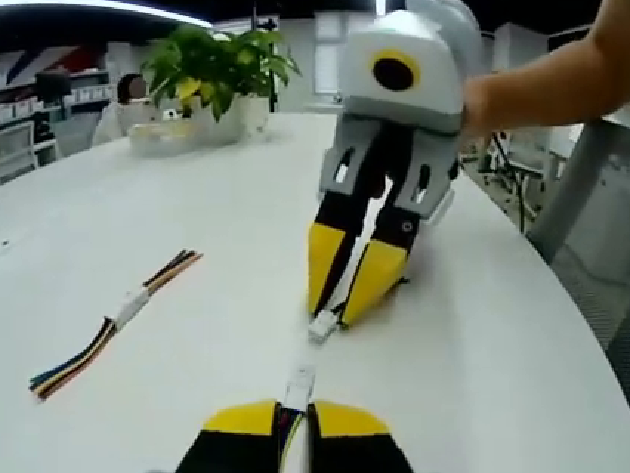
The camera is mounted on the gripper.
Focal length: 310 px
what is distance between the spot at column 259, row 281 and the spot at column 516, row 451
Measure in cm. Around 18.4 cm.
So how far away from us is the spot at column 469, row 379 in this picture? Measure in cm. Around 13.4 cm.
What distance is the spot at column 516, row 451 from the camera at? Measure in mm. Around 91 mm.
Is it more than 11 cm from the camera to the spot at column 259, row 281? Yes.
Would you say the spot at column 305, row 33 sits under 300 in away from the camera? Yes.
